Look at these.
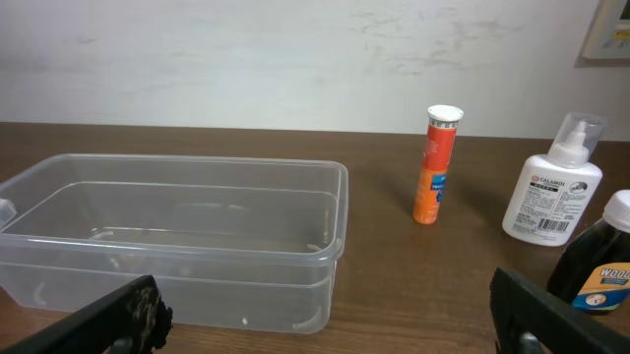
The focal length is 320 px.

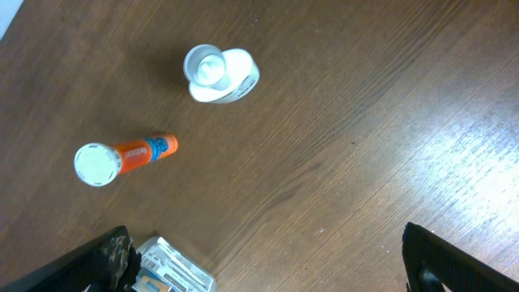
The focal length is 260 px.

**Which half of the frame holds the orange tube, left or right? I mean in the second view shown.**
Left

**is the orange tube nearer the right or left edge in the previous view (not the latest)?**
Right

